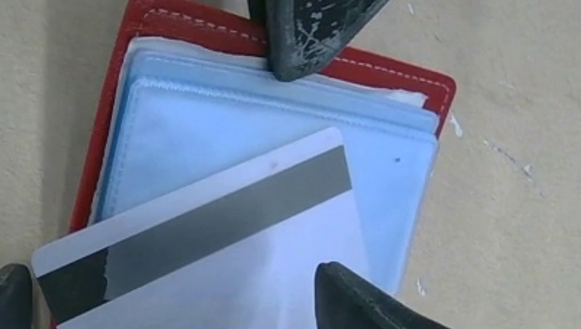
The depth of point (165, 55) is 5.6 inches.
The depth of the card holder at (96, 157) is 5.8 inches.
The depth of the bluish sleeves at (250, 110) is 6.2 inches.
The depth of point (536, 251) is 9.7 inches.
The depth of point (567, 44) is 10.0 inches.
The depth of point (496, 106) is 9.3 inches.
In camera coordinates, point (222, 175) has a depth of 6.1 inches.
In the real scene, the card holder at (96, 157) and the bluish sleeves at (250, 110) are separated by 1.5 inches, point to point.
